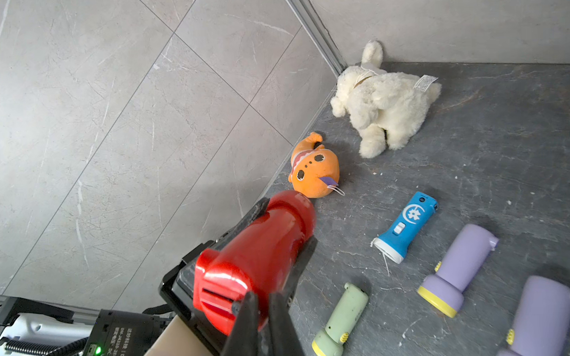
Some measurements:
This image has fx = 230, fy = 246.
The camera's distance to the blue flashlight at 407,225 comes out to 15.8 inches.
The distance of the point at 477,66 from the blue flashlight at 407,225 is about 13.0 inches.
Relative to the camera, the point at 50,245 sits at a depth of 21.1 inches.
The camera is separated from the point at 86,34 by 16.9 inches.
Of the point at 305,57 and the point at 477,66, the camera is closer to the point at 477,66.
